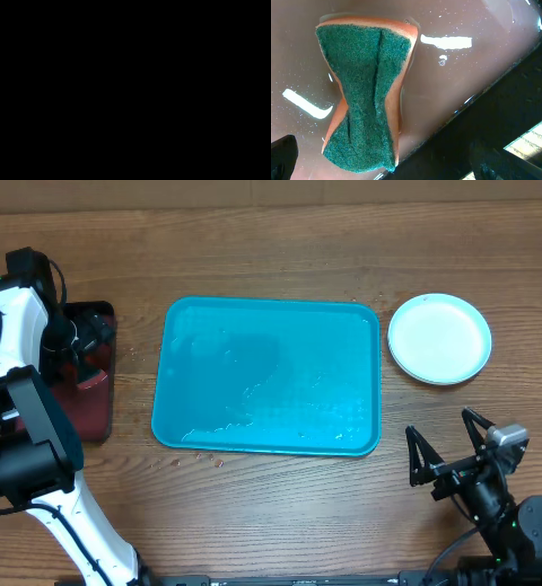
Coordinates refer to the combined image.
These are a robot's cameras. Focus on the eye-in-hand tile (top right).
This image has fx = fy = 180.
[INFO] the green-topped orange sponge at pixel (364, 93) offset from fingertips: left by 0.4 in, up by 1.0 in, forward by 0.5 in
